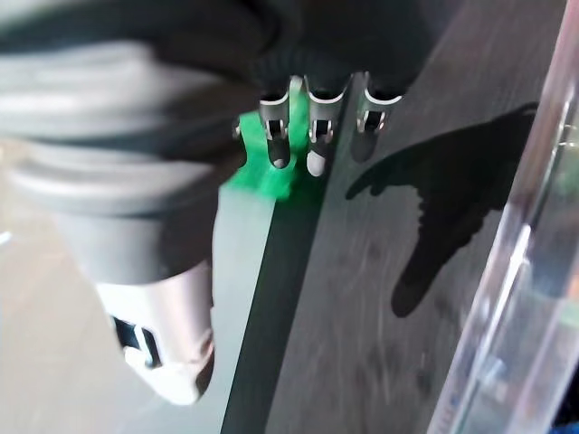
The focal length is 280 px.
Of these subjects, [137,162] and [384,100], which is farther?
[384,100]

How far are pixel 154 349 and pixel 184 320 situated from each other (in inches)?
0.46

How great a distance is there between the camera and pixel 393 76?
89 mm

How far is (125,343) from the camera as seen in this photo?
7.3 centimetres

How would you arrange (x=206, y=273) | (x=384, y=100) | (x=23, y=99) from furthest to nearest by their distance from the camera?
(x=384, y=100), (x=206, y=273), (x=23, y=99)

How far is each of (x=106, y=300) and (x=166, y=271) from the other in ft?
0.057

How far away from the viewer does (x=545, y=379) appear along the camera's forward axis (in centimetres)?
12.3

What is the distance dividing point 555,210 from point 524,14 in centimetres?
10.1

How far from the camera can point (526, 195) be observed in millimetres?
139

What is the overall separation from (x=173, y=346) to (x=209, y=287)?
17 mm

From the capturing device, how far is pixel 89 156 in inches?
1.87

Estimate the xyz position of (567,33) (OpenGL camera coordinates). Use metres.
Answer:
(0.139, 0.094, -0.131)

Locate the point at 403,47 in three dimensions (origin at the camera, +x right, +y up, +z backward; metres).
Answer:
(0.034, 0.048, -0.075)

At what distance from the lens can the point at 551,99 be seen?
13.4 centimetres

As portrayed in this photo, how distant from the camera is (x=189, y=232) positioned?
0.061 m

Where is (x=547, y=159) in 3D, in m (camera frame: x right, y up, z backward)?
(0.128, 0.034, -0.134)

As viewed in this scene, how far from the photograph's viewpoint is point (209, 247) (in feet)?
0.225

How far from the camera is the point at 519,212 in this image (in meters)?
0.141

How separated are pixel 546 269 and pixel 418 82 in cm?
12.5

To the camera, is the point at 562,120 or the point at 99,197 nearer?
the point at 99,197

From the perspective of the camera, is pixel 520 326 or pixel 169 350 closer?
pixel 169 350

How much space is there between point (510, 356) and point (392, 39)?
15.5 cm

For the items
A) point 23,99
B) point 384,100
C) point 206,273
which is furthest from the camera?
point 384,100
